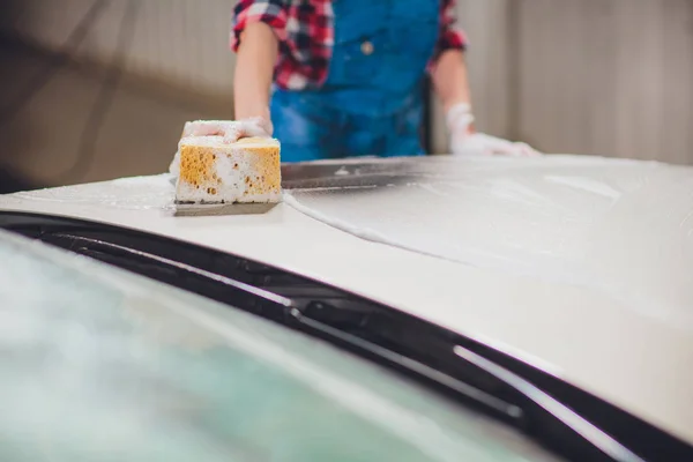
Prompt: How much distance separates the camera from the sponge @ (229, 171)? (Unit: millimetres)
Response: Somewhere near 1238 mm.

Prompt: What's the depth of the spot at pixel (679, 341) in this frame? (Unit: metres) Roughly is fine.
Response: Around 0.93 m.

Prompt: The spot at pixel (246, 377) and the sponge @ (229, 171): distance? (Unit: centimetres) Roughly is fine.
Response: ~31 cm

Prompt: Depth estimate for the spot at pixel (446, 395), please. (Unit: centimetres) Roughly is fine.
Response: 93 cm, roughly.

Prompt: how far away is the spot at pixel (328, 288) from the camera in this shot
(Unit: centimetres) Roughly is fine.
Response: Roughly 99 cm from the viewpoint.

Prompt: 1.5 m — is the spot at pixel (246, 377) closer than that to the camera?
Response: yes

